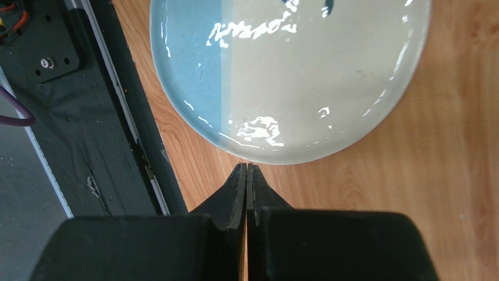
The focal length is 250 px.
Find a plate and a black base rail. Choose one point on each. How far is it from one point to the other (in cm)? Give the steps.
Plate: at (293, 75), depth ≈ 20.9 cm
Black base rail: at (88, 116), depth ≈ 26.7 cm
Difference in the image plane ≈ 21.0 cm
Depth difference = 26.7 - 20.9 = 5.8 cm
Straight-line distance = sqrt(difference in the image plane^2 + depth difference^2) = sqrt(21.0^2 + 5.8^2) = 21.8 cm
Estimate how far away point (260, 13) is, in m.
0.200
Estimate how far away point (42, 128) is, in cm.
28.2
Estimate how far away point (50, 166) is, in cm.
29.6
